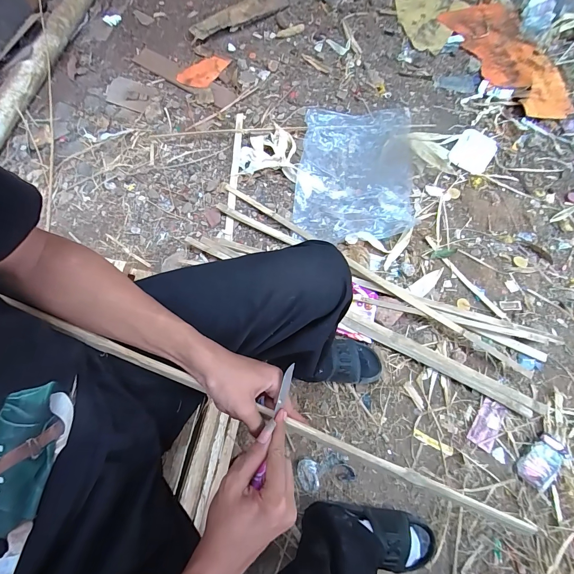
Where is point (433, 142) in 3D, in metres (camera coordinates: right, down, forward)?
(0.492, -0.483, 1.048)

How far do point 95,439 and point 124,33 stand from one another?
1.636 metres

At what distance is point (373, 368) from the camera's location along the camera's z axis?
77.4 cm

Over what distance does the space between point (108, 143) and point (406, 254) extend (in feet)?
3.584

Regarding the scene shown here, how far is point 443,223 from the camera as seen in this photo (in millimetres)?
942

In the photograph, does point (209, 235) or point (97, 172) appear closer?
point (209, 235)

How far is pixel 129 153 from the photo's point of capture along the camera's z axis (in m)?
1.097

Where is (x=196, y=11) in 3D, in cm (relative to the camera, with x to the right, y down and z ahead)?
(-39.0, -118.2, 134.6)

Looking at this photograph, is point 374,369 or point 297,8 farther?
point 297,8

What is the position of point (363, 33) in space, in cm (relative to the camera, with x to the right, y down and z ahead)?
(30.8, -102.0, 126.1)

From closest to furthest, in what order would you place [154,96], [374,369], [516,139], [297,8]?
1. [374,369]
2. [516,139]
3. [154,96]
4. [297,8]

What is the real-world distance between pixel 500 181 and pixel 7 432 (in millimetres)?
1255

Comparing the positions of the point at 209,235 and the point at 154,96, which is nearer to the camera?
the point at 209,235

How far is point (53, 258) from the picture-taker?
32.7 centimetres

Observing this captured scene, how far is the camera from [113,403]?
14.11 inches

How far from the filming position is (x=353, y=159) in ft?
3.455

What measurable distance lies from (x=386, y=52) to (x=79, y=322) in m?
1.438

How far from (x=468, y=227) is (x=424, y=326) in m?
0.350

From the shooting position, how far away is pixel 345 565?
0.490m

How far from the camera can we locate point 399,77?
117.5cm

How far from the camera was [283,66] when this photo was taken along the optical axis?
1.236 m

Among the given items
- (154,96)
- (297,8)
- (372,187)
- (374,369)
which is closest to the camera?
(374,369)

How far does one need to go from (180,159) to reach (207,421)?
2.956ft
